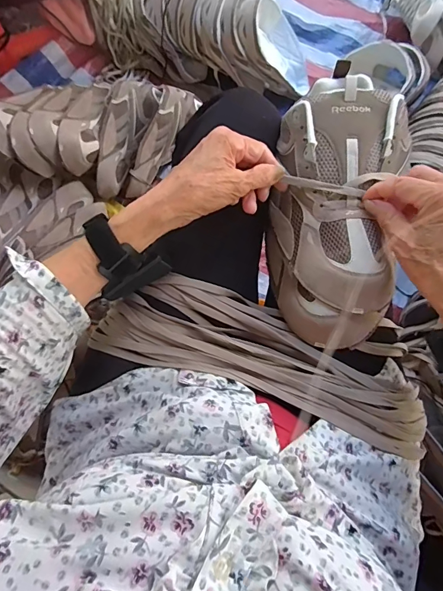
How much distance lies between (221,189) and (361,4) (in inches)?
42.63

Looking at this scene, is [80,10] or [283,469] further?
[80,10]

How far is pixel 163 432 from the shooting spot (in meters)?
0.311

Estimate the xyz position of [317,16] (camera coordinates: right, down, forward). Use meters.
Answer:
(0.263, -0.765, 1.015)

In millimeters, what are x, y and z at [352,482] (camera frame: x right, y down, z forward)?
(110, 156, 328)

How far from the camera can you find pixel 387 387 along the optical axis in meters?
0.365

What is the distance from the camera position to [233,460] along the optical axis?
282 mm

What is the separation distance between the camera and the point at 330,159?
0.368 m

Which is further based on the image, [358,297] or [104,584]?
[358,297]

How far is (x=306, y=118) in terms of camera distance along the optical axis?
369mm

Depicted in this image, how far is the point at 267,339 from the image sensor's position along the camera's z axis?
393mm

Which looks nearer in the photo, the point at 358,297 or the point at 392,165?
the point at 358,297

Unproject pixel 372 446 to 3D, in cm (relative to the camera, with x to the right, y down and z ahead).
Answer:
(13.9, 13.8, 35.9)

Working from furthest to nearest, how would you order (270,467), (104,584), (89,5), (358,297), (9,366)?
(89,5), (358,297), (9,366), (270,467), (104,584)

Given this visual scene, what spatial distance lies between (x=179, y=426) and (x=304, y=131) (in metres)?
0.294

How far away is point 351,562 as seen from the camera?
0.254 m

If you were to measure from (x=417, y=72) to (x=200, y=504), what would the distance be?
0.954m

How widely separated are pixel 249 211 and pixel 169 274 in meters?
0.102

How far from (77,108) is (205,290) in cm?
58.5

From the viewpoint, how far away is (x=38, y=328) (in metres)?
0.310

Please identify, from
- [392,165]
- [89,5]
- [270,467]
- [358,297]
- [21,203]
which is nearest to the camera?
[270,467]

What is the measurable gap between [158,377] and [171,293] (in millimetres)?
81

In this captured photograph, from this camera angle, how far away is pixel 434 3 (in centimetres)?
83.2
